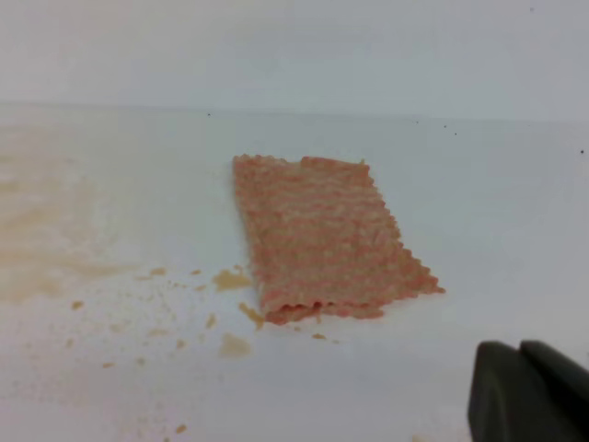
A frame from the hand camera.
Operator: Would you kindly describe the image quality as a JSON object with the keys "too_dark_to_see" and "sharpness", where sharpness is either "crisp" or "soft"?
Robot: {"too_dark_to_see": false, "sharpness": "soft"}
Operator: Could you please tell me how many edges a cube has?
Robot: A cube has 12 edges.
Operator: Does the surface at (221,411) lie beyond 40 cm of the camera? Return a boolean.
Robot: False
Operator: Compare the depth of the surface at (221,177) and the rag at pixel (323,239); which is closer to the camera?
Robot: The rag at pixel (323,239).
Operator: What's the distance from my viewpoint to the surface at (378,17), in centimetres? Round it.
Robot: 53 cm.
Operator: Tell me the distance from the camera to the surface at (256,369). In centimetres, please. Round it.
Robot: 32 cm.
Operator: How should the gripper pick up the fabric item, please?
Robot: Pinch an edge and lift gently.
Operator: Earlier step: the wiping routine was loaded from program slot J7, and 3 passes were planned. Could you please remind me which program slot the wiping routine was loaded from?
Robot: The wiping routine was loaded from program slot J7.
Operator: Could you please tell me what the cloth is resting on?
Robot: The cloth is lying on a white surface with brownish-yellow stains.
